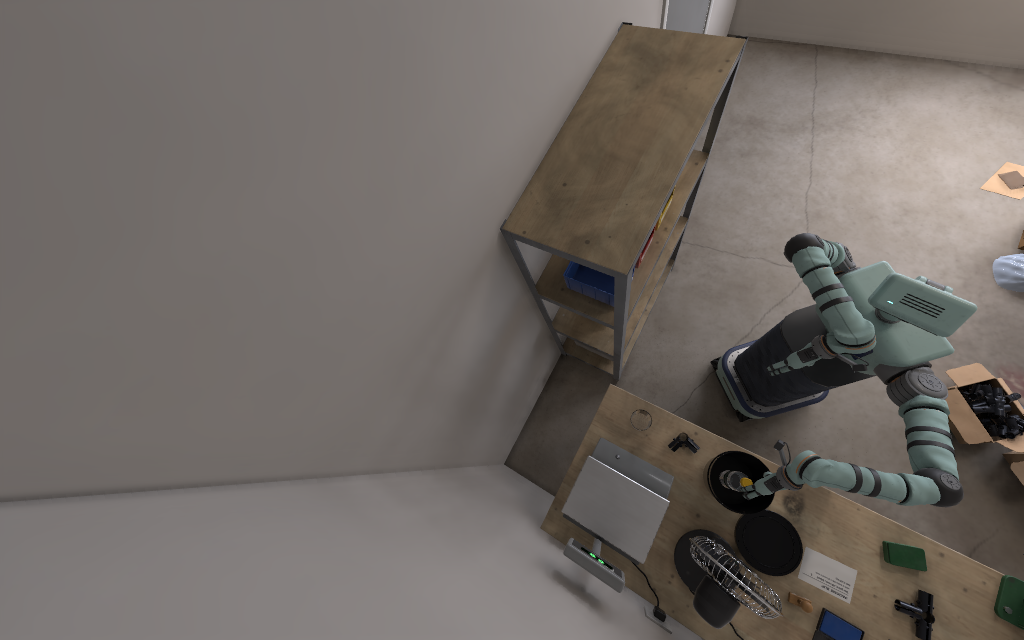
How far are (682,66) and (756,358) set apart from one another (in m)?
1.338

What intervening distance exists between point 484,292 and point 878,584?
1.589 metres

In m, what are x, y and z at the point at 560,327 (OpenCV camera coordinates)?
(0.266, 0.041, 2.094)

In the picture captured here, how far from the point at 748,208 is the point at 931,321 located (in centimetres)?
196.4

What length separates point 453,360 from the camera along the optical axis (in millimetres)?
1292

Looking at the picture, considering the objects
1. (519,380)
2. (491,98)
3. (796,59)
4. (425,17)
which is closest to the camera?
(425,17)

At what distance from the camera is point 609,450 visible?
1.502 m

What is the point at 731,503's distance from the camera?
1395 millimetres

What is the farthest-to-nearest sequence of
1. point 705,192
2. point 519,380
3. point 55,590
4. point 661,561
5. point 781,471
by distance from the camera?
point 705,192, point 519,380, point 661,561, point 781,471, point 55,590

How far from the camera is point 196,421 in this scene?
608 millimetres

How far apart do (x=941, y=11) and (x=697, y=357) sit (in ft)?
9.075

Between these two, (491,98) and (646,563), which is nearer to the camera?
(491,98)

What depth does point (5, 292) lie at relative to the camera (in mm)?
384

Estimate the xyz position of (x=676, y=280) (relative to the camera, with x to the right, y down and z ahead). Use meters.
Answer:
(1.133, -0.272, 2.632)

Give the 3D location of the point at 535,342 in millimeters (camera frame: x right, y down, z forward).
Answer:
(124, 119, 2024)

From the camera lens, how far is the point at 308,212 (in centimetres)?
62.9

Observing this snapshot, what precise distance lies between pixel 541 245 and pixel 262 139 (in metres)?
0.764

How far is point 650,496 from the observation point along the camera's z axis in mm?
1377

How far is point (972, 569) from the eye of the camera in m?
1.194

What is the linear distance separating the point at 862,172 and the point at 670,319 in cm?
162.9

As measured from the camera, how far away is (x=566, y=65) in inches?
45.30

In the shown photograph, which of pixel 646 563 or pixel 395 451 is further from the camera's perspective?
pixel 646 563
